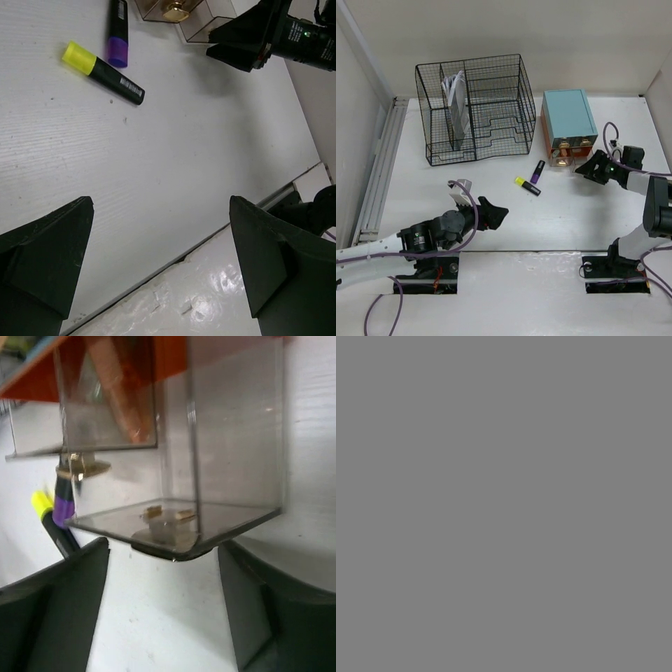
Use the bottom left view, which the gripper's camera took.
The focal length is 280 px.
* **axial distance tip to the gold knob near (84, 465):** 47 millimetres.
* **lateral move to align with the gold knob near (84, 465):** Left 49 millimetres.
